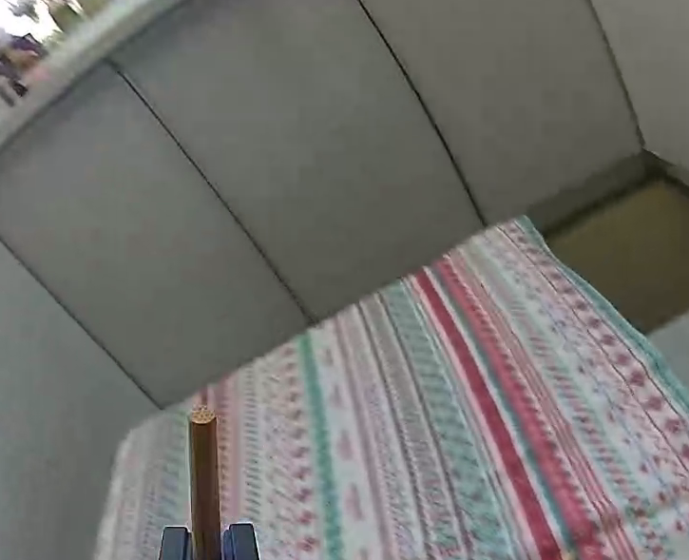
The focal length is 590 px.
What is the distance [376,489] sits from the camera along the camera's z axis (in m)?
0.482

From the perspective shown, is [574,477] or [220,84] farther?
[220,84]

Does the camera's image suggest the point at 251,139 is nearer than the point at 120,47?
No

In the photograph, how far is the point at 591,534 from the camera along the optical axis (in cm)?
34.7

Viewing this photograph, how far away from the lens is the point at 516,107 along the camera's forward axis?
3.452 feet

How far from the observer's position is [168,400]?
125.6 centimetres

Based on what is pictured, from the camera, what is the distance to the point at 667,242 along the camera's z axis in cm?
100.6

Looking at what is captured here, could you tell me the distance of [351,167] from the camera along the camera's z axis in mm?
1066

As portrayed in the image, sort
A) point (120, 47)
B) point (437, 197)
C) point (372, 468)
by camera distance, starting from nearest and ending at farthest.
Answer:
point (372, 468) < point (120, 47) < point (437, 197)

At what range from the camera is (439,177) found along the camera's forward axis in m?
1.098

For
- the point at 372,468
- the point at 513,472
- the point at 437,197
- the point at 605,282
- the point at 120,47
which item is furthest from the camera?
the point at 437,197

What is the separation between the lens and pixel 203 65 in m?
0.944

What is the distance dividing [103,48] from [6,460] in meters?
0.704

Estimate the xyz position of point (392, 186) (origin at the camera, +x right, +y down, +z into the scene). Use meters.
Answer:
(0.093, -0.175, 1.095)

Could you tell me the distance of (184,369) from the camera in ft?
4.008

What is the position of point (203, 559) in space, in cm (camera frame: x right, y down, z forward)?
(-2.5, 5.3, 9.9)

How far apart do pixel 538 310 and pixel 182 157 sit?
2.301 ft

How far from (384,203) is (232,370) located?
482 mm

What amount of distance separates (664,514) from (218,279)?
939 millimetres

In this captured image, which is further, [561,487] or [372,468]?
[372,468]

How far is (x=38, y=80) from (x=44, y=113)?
1.558ft

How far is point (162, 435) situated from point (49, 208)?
559 mm

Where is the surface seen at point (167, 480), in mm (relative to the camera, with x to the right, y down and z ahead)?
(-202, 231, 628)
